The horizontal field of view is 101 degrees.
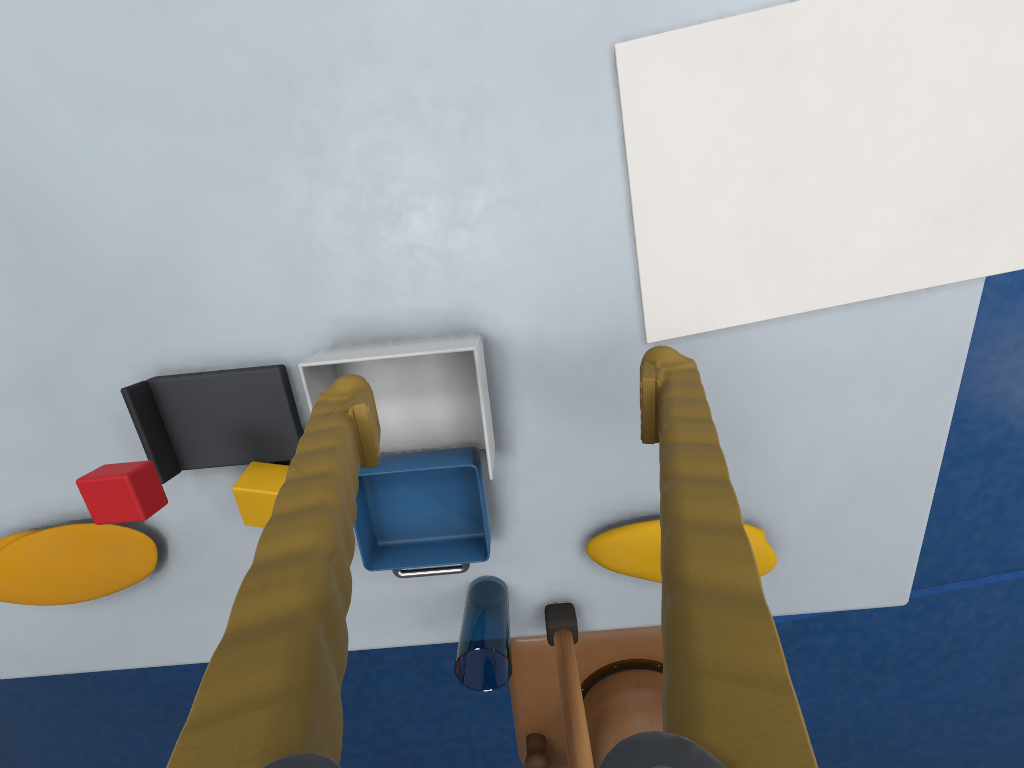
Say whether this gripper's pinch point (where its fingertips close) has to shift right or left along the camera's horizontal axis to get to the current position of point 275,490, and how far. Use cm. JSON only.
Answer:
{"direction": "left", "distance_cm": 27.0}

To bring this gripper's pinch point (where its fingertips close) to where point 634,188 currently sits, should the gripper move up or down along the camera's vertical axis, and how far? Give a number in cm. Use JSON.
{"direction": "up", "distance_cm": 21.1}

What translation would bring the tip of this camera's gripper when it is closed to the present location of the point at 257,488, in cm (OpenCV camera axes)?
(-29.0, 11.4, 25.5)

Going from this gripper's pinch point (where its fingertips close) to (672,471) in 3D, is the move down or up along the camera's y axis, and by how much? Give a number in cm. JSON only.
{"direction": "down", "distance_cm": 1.9}

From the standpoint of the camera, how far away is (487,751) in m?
1.832

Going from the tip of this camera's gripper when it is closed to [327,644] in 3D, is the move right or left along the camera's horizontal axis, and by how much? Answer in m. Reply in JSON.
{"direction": "left", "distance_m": 0.036}

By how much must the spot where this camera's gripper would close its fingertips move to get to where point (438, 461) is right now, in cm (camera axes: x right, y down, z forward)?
(-8.3, 8.4, 25.9)

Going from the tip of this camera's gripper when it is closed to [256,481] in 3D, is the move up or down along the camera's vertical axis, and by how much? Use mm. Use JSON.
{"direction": "down", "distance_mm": 108}

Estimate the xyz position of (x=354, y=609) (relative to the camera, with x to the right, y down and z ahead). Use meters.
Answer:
(-0.229, 0.328, 0.619)

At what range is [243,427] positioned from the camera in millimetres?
511

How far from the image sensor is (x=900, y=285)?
0.480 meters

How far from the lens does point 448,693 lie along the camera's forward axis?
1.726 metres

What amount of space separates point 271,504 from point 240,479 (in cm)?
4.6

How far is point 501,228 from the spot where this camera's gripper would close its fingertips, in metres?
0.287

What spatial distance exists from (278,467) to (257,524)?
7.6 centimetres

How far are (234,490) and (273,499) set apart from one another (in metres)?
0.043

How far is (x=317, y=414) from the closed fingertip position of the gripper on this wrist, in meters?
0.095

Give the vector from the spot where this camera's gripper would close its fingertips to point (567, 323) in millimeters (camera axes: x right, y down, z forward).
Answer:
(67, -76, 260)

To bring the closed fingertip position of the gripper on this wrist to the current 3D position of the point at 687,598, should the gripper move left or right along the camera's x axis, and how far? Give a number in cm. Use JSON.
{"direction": "right", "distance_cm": 3.5}

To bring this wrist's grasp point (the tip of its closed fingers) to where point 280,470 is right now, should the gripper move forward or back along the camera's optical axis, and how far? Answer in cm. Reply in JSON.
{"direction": "forward", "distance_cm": 28.0}
